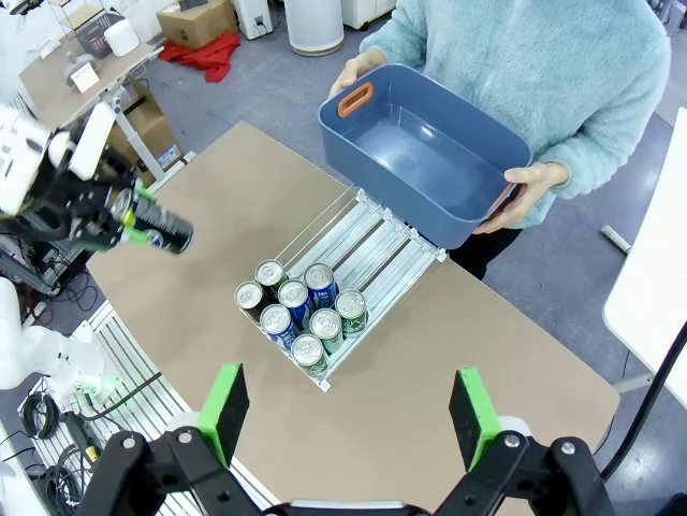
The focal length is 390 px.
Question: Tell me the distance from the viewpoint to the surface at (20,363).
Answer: Somewhere near 22.5 in.

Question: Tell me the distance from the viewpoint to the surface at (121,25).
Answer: Somewhere near 51.6 in.

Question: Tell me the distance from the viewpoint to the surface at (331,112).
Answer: Somewhere near 23.4 in.

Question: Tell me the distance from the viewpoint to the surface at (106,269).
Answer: Somewhere near 33.6 in.

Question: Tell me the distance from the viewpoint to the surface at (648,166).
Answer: Somewhere near 78.9 in.

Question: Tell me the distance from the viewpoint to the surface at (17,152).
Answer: Somewhere near 10.5 in.

